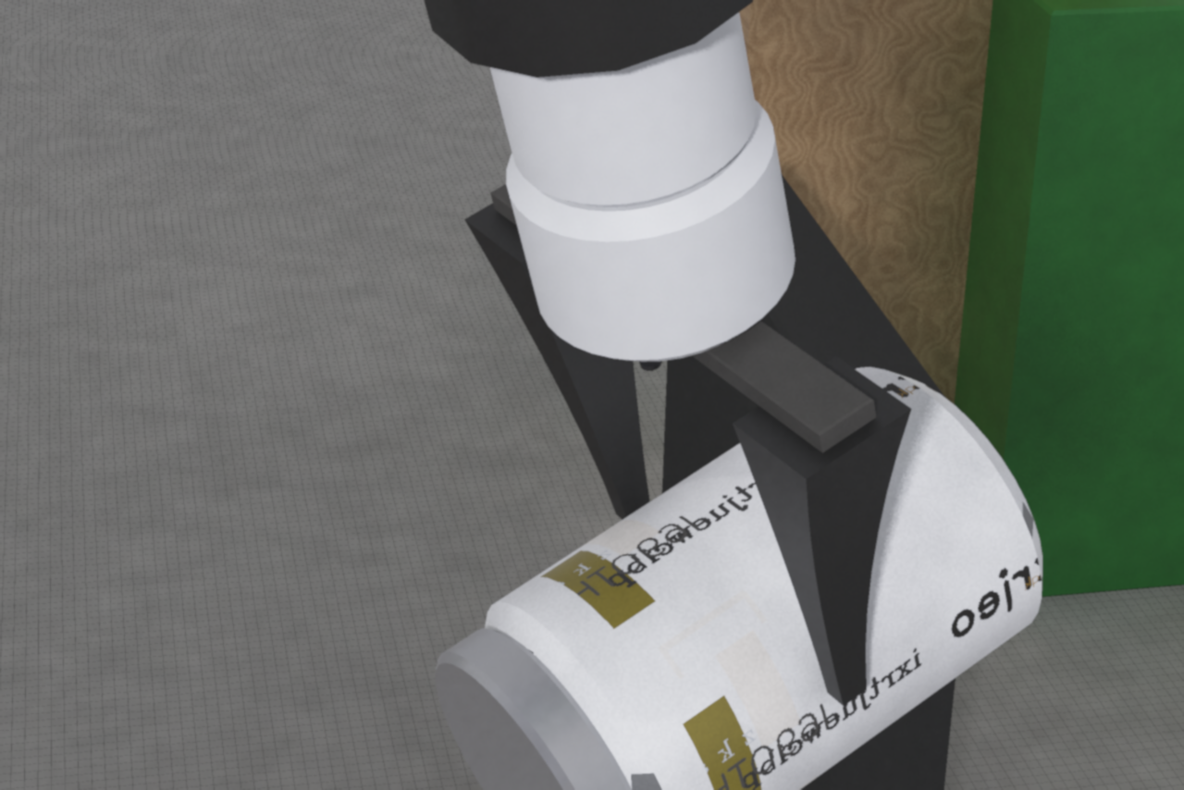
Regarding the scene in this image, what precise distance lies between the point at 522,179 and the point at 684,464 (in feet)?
6.134

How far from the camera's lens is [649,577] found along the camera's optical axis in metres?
0.610

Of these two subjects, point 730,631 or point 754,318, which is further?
point 730,631

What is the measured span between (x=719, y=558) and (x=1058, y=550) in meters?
2.302

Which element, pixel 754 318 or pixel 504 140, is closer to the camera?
pixel 754 318

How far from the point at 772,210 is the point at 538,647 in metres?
0.131

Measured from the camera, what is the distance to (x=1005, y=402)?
108.99 inches

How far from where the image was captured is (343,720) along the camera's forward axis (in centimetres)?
262.1

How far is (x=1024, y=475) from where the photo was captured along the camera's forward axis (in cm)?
280.0

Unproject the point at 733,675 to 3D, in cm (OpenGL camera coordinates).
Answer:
(3.4, -6.8, -60.1)

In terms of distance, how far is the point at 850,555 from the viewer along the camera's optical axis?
1.859ft

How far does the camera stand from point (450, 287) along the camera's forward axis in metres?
3.648

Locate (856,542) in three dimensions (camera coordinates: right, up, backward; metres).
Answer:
(0.060, -0.033, -0.564)

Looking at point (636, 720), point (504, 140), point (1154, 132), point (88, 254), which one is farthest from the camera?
point (504, 140)

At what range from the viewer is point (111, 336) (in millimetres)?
3469

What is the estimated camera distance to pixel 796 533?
0.554 m

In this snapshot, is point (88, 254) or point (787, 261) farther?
point (88, 254)

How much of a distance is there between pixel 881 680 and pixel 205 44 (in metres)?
4.153

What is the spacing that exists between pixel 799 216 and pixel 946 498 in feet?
5.355

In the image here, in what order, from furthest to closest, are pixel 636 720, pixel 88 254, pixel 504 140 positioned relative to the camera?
1. pixel 504 140
2. pixel 88 254
3. pixel 636 720

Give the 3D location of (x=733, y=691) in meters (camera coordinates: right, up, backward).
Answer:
(0.034, -0.072, -0.601)

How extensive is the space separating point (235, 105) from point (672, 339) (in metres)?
3.877

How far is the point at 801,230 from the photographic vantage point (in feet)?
7.265
